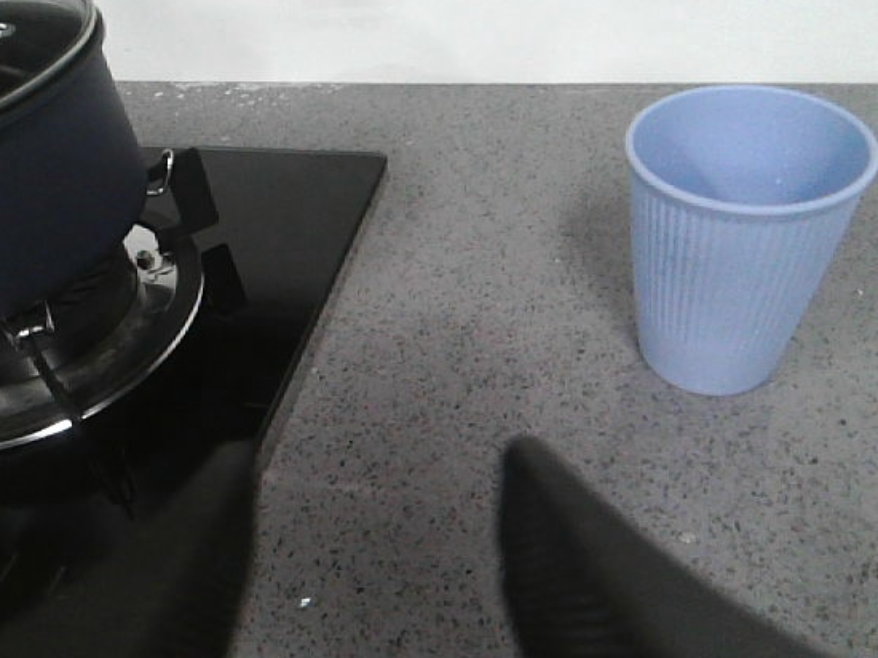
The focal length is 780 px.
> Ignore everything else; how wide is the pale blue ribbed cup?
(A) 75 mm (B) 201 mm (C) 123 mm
(A) 75 mm
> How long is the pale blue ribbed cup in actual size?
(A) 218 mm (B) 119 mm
(B) 119 mm
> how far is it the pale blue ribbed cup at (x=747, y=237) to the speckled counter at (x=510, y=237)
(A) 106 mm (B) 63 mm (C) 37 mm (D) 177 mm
(D) 177 mm
